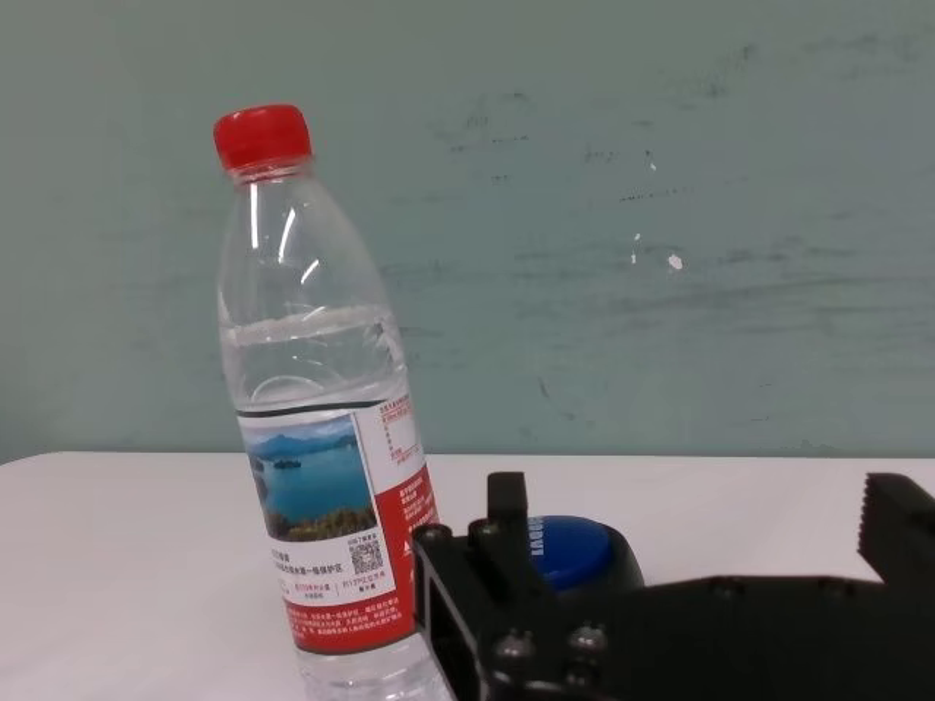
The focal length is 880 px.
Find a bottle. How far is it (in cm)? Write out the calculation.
Position in the image: (310, 335)
Endpoints: (239, 425), (408, 390)
Size in pixels = sqrt((408 - 239)**2 + (425 - 390)**2) = 173 px
Physical size ~ 6.0 cm
Distance = focal length * physical size / size in pixels = 880 * 6.0 / 173 = 30.5 cm
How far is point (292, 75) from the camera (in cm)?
64.3
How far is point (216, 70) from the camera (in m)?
0.680
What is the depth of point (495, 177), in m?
0.582
